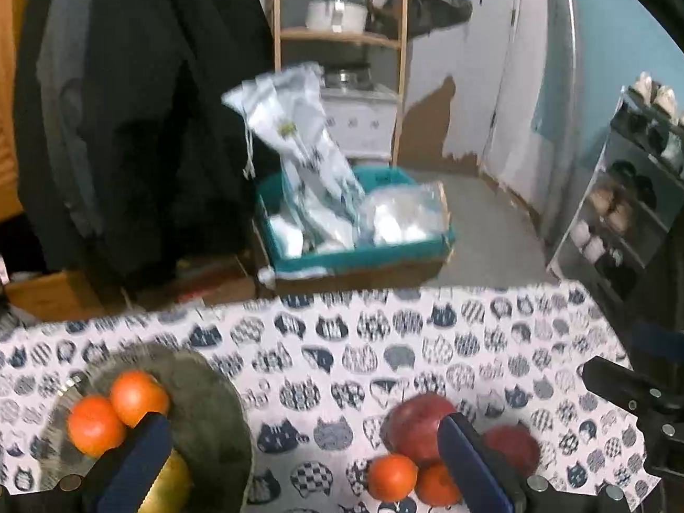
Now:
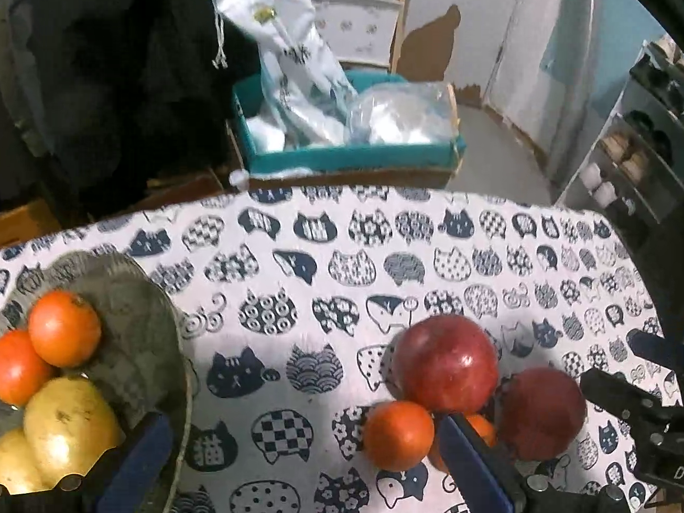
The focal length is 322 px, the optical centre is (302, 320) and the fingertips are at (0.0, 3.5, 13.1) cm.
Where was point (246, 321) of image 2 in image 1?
[284, 401]
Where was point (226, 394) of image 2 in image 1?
[271, 451]
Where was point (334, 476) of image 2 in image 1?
[348, 507]
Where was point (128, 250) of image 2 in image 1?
[187, 341]
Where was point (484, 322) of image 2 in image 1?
[462, 393]
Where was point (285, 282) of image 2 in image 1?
[311, 372]
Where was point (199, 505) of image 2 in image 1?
out of view
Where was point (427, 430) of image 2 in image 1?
[412, 474]
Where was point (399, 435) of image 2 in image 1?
[392, 476]
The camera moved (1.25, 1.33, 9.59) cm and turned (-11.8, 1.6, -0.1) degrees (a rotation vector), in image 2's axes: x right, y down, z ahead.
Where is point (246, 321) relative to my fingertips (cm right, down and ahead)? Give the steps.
In image 1: (284, 401)
Lens distortion: small
With the camera's turn undone = (284, 401) rotated by (11.8, -1.6, 0.1) degrees = (276, 333)
Shift in x = 276 - 246 = 30 px
Pixels from centre = 276 - 302 = -26 px
Depth = (focal length * move right - pixels from centre * move ahead) / shift = (322 * 1.25 - (-26) * 9.59) / 30 = (402.5 - (-249.34)) / 30 = 651.84 / 30 = 21.7 cm
Right of the camera = (x - centre x) * depth / focal length = (246 - 302) * 21.7 / 322 = -3.8 cm
Down from the camera = (y - centre y) * depth / focal length = (321 - 320) * 21.7 / 322 = 0.1 cm
From the fingertips = (right, down, depth) - fingertips = (-3.8, 0.1, 21.7) - (0.0, 3.5, 13.1) = (-3.8, -3.4, 8.6) cm
Between the fingers? no
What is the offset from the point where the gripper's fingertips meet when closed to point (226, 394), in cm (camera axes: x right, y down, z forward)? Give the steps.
In image 1: (271, 451)
Lens distortion: small
With the camera's turn undone = (271, 451) rotated by (11.8, -1.6, 0.1) degrees = (264, 379)
Shift in x = 264 - 226 = 38 px
Pixels from centre = 264 - 302 = -38 px
Depth = (focal length * move right - pixels from centre * move ahead) / shift = (322 * 1.25 - (-38) * 9.59) / 38 = (402.5 - (-364.42)) / 38 = 766.92 / 38 = 20.2 cm
Right of the camera ≈ -5.0 cm
Down from the camera ≈ 4.8 cm
From the fingertips = (right, down, depth) - fingertips = (-5.0, 4.8, 20.2) - (0.0, 3.5, 13.1) = (-5.0, 1.3, 7.1) cm
Between the fingers? no
